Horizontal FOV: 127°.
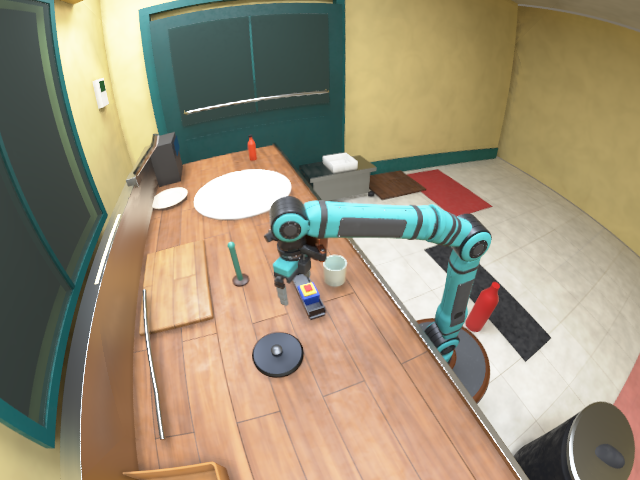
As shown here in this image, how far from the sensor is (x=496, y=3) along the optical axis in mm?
2752

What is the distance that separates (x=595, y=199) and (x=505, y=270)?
8.913 feet

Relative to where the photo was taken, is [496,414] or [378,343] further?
[496,414]

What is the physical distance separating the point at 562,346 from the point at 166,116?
4.089m

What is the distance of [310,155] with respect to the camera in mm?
3213

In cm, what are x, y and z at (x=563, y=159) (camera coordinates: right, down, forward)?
(396.0, -130.9, 338.7)

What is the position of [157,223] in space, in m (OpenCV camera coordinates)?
(-0.918, -0.093, 1.453)

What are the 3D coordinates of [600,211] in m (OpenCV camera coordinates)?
(4.322, -0.439, 2.931)

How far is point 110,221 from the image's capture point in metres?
1.016

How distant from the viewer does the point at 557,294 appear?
2060 mm

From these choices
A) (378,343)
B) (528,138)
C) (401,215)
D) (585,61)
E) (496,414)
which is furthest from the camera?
(528,138)

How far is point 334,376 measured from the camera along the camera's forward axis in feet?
2.594

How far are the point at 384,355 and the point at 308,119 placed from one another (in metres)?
2.705

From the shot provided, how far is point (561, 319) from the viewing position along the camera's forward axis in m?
1.839

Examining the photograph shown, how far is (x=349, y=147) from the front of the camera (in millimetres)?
3497

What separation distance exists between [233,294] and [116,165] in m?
2.051

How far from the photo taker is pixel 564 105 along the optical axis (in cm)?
303.3

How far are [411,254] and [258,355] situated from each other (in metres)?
2.057

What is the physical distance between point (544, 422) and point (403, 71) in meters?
3.838

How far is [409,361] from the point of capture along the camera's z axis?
2.678ft

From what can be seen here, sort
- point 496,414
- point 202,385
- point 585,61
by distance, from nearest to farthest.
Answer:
point 202,385
point 496,414
point 585,61

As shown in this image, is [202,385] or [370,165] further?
[370,165]

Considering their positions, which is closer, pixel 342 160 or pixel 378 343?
pixel 378 343
